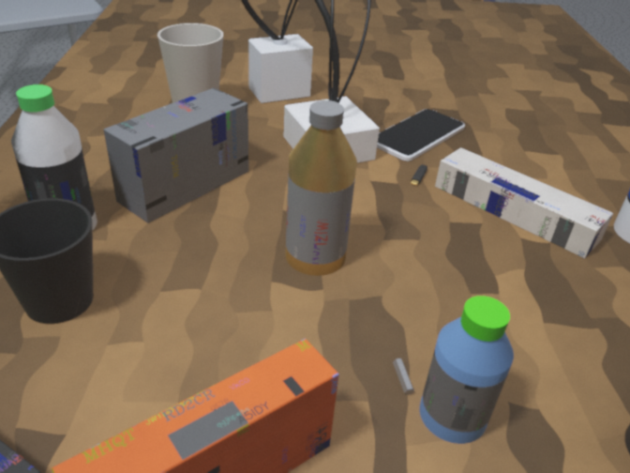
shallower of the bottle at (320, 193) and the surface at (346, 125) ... The bottle at (320, 193)
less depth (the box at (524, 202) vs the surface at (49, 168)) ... The surface at (49, 168)
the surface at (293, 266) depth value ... 0.593 m
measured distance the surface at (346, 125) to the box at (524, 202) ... 0.232 m
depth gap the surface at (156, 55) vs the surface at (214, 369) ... 0.521 m
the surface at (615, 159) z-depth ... 0.813 m
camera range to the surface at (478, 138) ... 0.838 m
